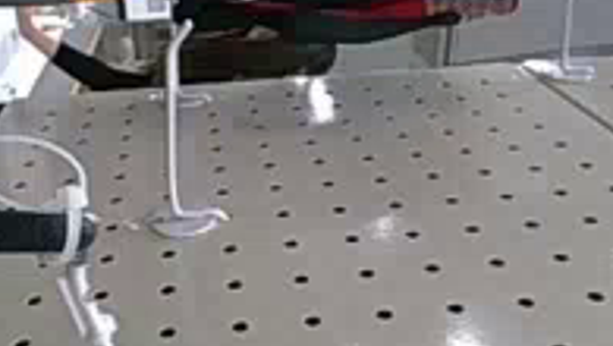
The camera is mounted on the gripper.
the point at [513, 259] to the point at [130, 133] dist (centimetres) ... 25.4
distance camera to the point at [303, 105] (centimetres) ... 48.8
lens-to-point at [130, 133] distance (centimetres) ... 44.6
